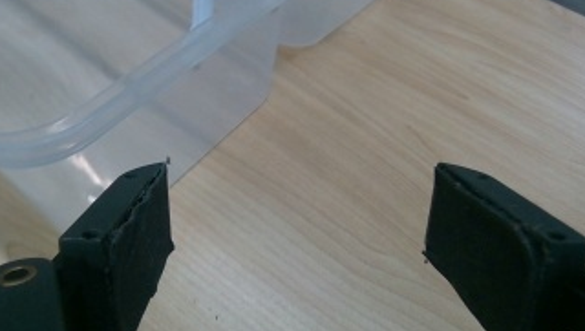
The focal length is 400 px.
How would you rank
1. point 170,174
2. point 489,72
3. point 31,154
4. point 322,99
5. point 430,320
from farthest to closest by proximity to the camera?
point 489,72 > point 322,99 > point 170,174 > point 430,320 > point 31,154

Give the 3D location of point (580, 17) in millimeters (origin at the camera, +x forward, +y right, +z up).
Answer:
(397, 275, 142)

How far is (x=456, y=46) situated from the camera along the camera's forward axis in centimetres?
34.7

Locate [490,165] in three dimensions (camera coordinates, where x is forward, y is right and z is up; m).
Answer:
(0.283, 0.136, 0.000)

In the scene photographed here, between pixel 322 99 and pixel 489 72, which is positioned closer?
pixel 322 99

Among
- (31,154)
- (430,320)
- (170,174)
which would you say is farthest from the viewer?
(170,174)

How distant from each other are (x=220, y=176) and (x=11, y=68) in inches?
6.72

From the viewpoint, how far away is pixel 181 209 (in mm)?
231

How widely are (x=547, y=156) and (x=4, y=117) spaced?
14.67 inches

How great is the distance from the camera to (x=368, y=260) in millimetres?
232

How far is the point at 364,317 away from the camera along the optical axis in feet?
0.705

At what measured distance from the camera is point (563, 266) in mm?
68

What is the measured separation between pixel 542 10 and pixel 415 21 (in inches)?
5.34

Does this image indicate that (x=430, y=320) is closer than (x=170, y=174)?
Yes

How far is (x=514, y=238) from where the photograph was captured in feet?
0.239

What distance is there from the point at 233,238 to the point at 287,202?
41 millimetres

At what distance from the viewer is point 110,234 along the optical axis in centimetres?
6.7

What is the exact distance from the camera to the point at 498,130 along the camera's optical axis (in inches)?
11.88

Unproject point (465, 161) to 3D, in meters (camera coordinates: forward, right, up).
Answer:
(0.282, 0.118, 0.003)

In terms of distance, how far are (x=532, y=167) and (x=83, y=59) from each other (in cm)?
33.0

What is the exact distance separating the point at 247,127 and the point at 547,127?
22.6cm

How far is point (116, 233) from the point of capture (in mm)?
68

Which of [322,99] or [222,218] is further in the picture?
[322,99]
